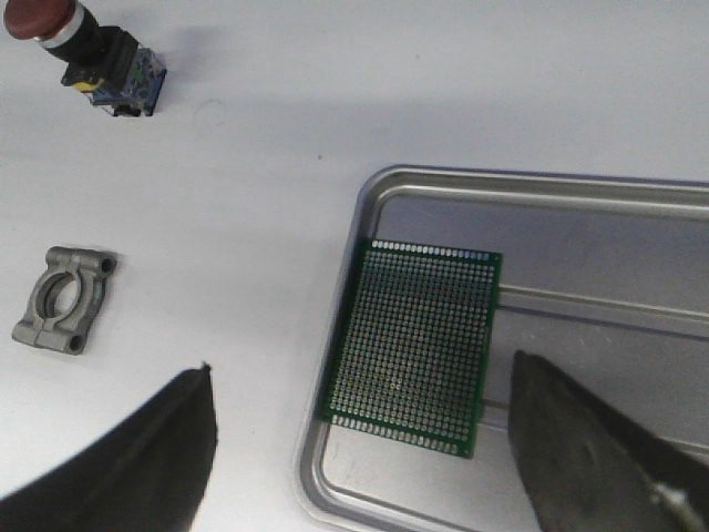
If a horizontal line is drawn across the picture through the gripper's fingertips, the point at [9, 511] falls below it.
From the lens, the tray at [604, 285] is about 21 cm away.
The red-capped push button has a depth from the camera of 26 cm.
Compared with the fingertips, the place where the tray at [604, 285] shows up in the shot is higher.
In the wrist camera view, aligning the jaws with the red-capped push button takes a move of 15 cm left and 8 cm up.
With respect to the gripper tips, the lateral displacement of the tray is 9 cm right.
